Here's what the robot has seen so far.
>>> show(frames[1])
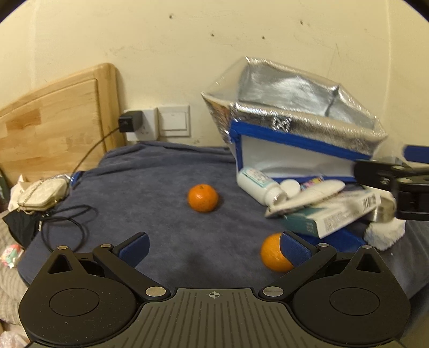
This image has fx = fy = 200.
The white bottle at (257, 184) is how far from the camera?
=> Around 26.8 centimeters
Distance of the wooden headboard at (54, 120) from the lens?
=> Around 44.7 centimeters
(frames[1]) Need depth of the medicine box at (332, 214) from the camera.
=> Around 17.1 centimeters
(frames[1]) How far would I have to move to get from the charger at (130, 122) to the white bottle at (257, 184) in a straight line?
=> Around 32.3 centimeters
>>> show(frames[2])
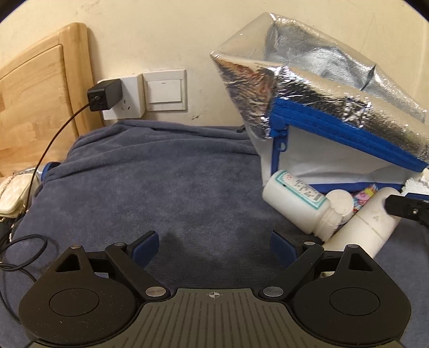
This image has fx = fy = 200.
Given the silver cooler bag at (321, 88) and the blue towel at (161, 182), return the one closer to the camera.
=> The silver cooler bag
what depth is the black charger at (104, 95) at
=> Around 26.1 centimeters
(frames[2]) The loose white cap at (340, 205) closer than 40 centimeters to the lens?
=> Yep
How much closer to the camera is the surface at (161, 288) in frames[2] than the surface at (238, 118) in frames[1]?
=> 18.1 centimeters
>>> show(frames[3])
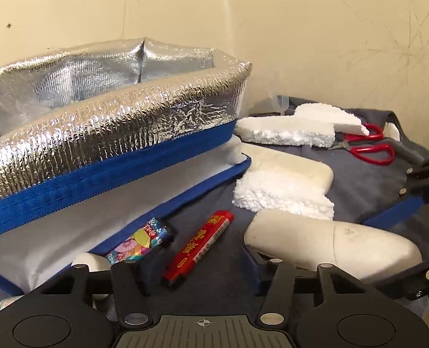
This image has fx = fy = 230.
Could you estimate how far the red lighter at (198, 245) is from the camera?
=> Around 17.5 centimeters
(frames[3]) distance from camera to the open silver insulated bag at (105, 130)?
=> Around 11.3 centimeters
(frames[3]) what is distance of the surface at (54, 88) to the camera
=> Around 25.0 centimeters
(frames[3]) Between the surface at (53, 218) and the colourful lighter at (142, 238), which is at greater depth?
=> The colourful lighter at (142, 238)
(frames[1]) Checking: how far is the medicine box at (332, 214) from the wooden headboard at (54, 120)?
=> Around 70.8 centimeters
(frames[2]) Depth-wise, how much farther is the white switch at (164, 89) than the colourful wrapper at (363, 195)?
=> Around 16.5 centimeters
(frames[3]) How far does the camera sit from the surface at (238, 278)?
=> Around 15.9 centimeters
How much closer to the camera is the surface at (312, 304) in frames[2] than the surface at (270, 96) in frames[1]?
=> 38.5 centimeters
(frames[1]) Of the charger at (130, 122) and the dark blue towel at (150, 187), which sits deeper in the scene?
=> The charger
